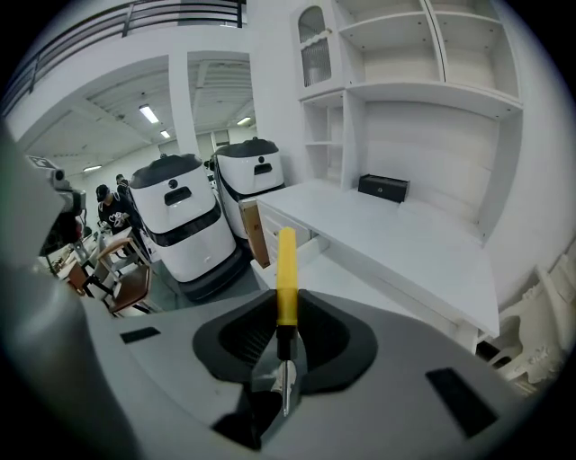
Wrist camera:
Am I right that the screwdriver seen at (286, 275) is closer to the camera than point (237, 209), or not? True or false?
True.
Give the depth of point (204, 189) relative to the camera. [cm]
Around 78.1 centimeters.
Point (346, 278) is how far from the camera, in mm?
Around 385 millimeters.
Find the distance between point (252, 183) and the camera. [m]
Around 0.998 meters.
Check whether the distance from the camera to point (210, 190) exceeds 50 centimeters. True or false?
True.
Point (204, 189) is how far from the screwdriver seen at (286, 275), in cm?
Around 91.4 centimeters.
